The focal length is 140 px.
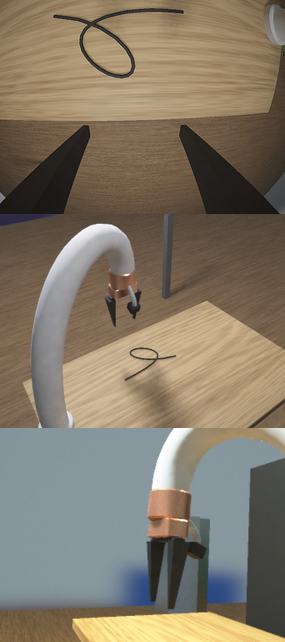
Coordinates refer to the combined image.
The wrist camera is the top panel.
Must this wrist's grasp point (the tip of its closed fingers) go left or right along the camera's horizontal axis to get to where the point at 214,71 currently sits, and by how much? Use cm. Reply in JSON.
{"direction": "right", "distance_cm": 12.9}

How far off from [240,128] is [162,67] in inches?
62.45

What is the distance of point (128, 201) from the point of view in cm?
177.9

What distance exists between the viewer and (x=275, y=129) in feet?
4.649

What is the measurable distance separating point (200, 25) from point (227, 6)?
7.2 centimetres

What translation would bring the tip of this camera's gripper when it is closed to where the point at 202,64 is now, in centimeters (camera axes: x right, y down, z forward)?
(10.3, -8.6, 10.4)

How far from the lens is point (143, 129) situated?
1216mm

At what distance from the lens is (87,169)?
142.6cm

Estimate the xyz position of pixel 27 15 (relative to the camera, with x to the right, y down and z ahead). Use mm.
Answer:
(-195, -159, 143)

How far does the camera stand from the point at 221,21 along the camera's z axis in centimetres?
17.4

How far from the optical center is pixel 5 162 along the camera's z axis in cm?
142.8

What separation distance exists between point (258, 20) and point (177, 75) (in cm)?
21.8

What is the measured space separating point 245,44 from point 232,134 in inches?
58.25

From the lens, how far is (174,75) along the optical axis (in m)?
0.210

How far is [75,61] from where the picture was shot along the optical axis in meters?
0.190

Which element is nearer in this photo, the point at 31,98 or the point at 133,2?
the point at 133,2

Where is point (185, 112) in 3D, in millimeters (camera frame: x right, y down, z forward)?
(76, 10, 239)

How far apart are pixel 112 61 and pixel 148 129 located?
1.066 metres

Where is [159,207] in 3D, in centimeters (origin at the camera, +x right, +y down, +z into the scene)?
(32.9, 172.6, 194.8)

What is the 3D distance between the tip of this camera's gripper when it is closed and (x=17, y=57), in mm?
258

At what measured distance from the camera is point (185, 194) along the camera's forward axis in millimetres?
1788

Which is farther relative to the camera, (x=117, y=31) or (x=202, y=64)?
(x=202, y=64)

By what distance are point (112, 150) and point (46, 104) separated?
1.175 meters
